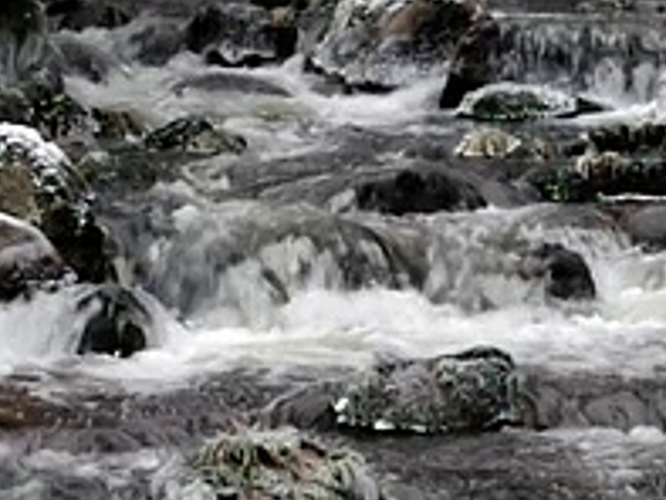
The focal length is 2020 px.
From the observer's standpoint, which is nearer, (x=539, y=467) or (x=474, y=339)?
(x=539, y=467)

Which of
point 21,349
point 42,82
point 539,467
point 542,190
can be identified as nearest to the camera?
point 539,467

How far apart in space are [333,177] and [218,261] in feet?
6.17

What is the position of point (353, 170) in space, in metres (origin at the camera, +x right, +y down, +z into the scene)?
(0.13, -0.51, 13.08)

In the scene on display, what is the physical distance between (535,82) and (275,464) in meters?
8.55

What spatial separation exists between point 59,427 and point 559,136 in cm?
610

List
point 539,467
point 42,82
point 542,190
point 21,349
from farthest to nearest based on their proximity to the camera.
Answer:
point 42,82
point 542,190
point 21,349
point 539,467

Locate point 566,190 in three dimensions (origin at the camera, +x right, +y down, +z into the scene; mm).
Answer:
(1431, -363, 12342)

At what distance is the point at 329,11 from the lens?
17417mm

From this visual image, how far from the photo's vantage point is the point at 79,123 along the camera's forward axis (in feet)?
47.7

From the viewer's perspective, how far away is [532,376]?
9320 millimetres

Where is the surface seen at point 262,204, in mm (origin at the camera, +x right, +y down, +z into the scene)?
(-426, -274, 12157)

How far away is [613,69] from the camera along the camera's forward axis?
15610 mm

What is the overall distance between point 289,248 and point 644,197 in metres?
2.39

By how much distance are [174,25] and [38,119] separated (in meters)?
3.41

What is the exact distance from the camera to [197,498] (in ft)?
24.3

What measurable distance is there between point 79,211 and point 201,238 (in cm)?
72

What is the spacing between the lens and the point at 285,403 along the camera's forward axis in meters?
9.01

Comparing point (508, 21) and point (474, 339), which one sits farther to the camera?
point (508, 21)

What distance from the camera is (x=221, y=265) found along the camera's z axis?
11.2 metres

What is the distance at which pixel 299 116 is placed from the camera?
15239 millimetres

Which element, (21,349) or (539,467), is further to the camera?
(21,349)

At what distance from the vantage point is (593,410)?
8.85m
